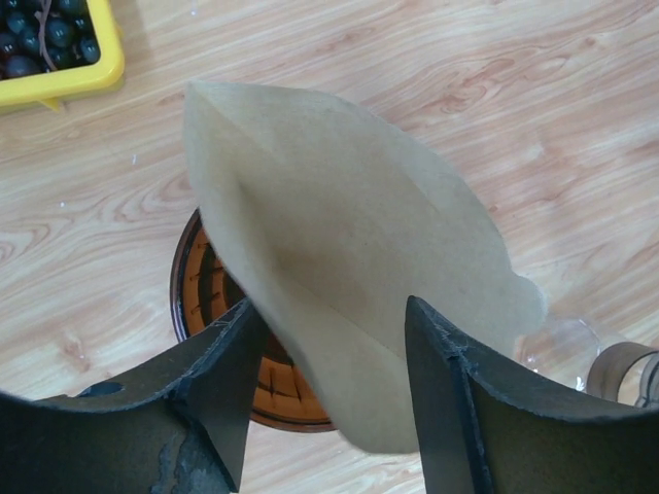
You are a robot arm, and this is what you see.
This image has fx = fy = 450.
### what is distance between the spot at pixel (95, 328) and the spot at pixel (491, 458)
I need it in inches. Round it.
14 in

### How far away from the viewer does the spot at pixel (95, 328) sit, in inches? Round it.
14 in

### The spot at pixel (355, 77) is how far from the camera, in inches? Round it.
15 in

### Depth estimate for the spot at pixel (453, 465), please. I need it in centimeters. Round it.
9 cm

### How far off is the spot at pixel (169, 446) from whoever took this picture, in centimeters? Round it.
6 cm

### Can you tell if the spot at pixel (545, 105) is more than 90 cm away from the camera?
no

